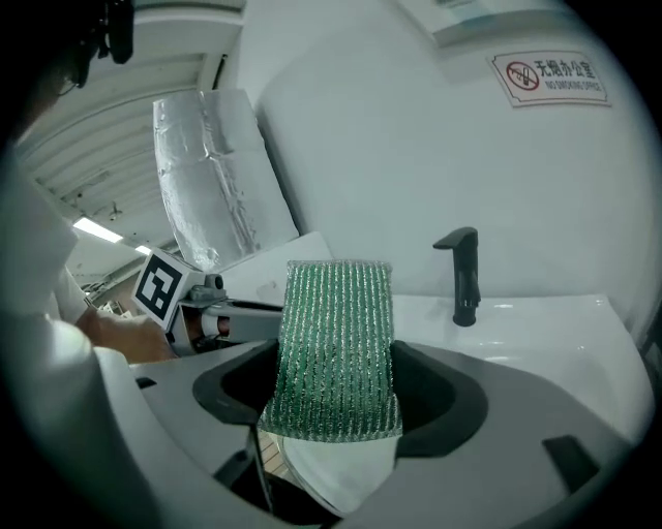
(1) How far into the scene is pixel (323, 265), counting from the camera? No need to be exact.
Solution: 106 millimeters.
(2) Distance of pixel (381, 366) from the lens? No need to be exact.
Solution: 73 millimeters.
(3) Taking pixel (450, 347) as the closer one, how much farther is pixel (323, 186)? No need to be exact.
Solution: 233 millimeters.
